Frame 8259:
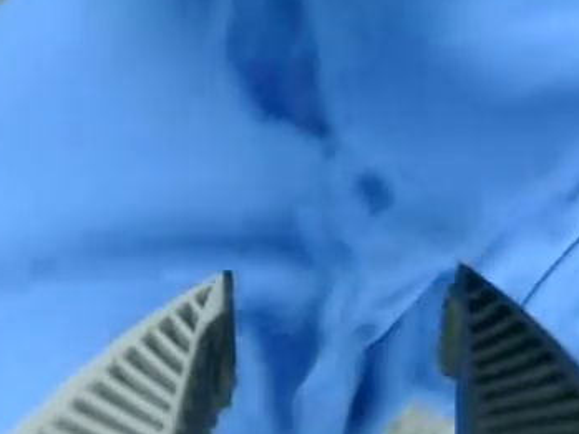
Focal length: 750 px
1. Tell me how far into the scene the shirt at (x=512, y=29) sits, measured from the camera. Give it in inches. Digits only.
6.8
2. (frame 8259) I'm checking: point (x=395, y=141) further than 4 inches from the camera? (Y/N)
Y
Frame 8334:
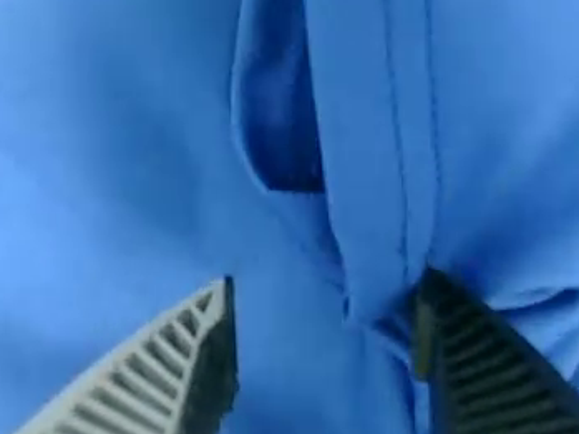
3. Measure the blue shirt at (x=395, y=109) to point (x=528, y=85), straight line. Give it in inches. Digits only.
0.8
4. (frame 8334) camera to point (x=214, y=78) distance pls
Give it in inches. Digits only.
4.8
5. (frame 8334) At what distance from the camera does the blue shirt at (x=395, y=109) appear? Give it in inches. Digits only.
4.7
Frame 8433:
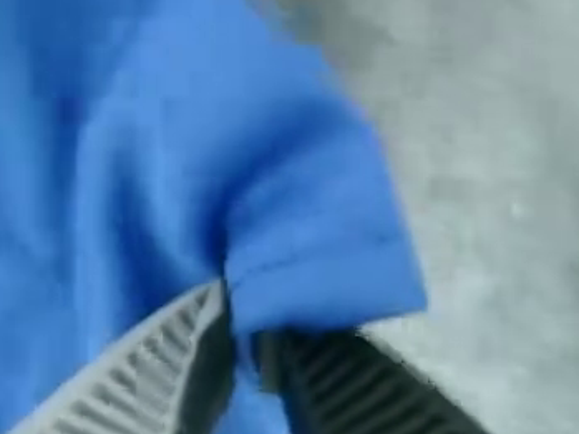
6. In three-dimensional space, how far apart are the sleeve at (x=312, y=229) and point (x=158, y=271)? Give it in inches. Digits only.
1.2
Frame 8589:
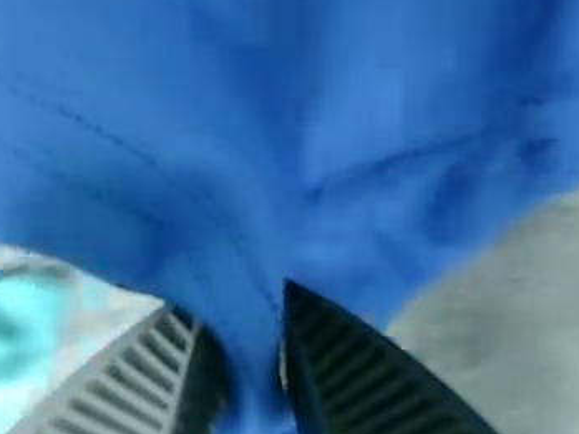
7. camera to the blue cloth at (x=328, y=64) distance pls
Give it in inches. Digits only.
7.3
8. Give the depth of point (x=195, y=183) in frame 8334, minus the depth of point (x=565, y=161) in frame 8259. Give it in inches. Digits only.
-2.2
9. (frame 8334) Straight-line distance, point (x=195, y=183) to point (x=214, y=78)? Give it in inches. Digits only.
0.7
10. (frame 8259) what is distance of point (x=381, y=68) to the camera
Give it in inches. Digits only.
6.9
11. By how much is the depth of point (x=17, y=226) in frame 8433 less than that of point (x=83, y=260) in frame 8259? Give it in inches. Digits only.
2.2
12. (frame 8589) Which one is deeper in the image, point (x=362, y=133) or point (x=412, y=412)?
point (x=362, y=133)
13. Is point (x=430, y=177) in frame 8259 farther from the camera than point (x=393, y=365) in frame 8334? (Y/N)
Y
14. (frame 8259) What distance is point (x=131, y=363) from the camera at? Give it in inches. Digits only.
4.2
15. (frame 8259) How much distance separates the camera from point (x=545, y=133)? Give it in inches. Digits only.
7.1
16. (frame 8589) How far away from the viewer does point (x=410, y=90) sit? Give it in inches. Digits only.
7.5
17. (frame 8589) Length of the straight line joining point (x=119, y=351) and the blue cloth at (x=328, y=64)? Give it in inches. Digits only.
3.9
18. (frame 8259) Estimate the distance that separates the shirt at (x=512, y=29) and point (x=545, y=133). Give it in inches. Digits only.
1.1
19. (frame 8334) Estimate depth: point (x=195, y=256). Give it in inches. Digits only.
5.1
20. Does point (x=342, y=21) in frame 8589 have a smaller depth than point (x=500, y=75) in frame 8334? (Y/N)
N
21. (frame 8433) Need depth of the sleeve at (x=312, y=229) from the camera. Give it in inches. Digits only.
4.8
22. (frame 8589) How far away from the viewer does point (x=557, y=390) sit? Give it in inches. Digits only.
9.3
